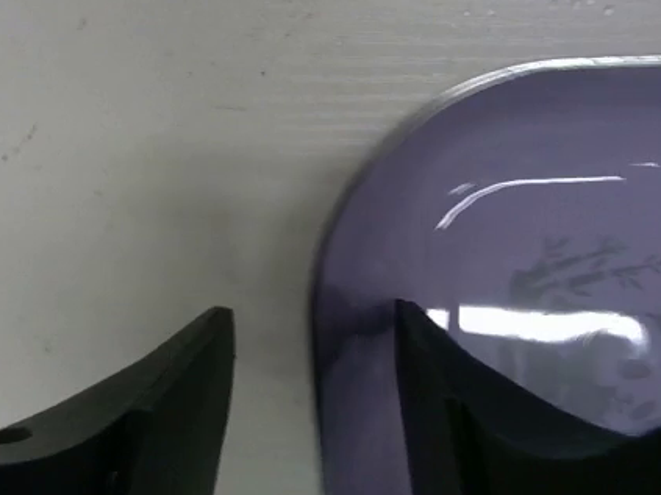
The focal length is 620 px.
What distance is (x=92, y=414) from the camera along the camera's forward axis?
0.273ft

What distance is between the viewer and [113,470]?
0.07m

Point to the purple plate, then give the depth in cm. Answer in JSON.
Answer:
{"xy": [583, 203], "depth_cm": 14.1}

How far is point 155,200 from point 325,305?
5.0 cm

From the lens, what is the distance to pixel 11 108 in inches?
5.88

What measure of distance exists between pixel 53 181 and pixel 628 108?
0.14m

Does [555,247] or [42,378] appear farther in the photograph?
[42,378]

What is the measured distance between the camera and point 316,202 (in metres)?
0.15

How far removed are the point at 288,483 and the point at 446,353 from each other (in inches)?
3.50

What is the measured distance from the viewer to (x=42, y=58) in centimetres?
14.6

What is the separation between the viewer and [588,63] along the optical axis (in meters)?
0.14

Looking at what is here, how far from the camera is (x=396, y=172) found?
14.7 centimetres

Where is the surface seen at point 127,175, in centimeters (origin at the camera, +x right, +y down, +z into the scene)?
(-5.0, -1.8, 15.2)

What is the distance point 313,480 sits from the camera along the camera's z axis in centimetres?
17.3

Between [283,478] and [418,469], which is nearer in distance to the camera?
[418,469]

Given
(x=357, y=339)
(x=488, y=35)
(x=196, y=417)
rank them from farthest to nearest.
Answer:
(x=357, y=339), (x=488, y=35), (x=196, y=417)

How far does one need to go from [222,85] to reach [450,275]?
71mm

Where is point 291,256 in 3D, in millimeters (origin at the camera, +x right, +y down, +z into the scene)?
(-10, 2, 155)
